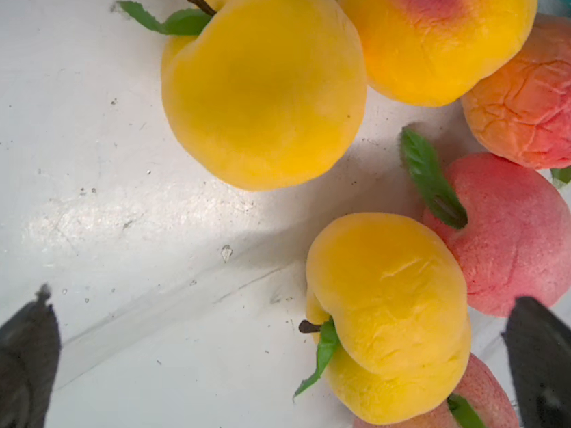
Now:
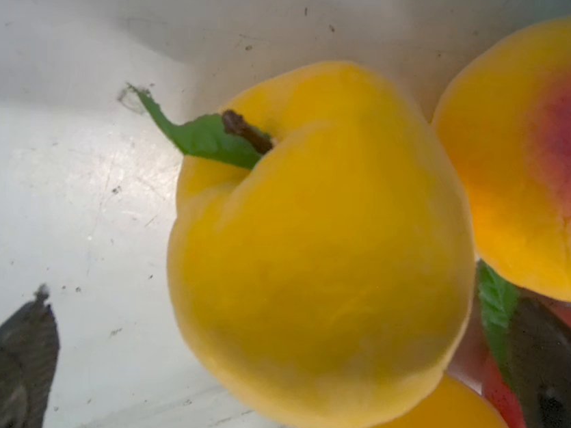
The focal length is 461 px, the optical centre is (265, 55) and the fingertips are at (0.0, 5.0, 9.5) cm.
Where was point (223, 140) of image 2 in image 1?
[186, 15]
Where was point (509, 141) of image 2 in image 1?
out of view
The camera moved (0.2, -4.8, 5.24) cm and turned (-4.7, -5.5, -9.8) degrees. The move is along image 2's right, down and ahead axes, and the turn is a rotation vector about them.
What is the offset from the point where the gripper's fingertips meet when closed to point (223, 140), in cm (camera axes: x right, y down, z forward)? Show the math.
Match in image 1: (186, 15)
Lens distortion: small
Without the rotation = (186, 15) rotated by (4.7, 5.5, 9.8) degrees = (241, -32)
Shift in y = -32 - 140 = -172 px
Pixels from centre = -32 - 55 = -87 px
Depth = (focal length · move down - pixels from centre · move ahead) / shift = (461 · (-4.8) - (-87) · 5.24) / (-172) = (-2212.8 - (-455.88)) / (-172) = -1756.92 / (-172) = 10.2 cm
Right of the camera = (x - centre x) · depth / focal length = (223 - 265) · 10.2 / 461 = -0.9 cm
Down from the camera = (y - centre y) · depth / focal length = (140 - 55) · 10.2 / 461 = 1.9 cm
From the fingertips = (right, down, depth) - fingertips = (-0.9, 1.9, 10.2) - (0.0, 5.0, 9.5) = (-0.9, -3.1, 0.7) cm
Is that point where the fingertips would close? no
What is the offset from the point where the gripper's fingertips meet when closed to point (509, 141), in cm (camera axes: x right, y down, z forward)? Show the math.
Match in image 1: out of view, so can't triangulate
Depth by eye ≈ 11.5 cm
Right of the camera = (x - centre x) · depth / focal length = (509 - 265) · 11.5 / 461 = 6.1 cm
Down from the camera = (y - centre y) · depth / focal length = (141 - 55) · 11.5 / 461 = 2.1 cm
From the fingertips = (right, down, depth) - fingertips = (6.1, 2.1, 11.5) - (0.0, 5.0, 9.5) = (6.1, -2.9, 2.0) cm
Is that point where the fingertips would close? no
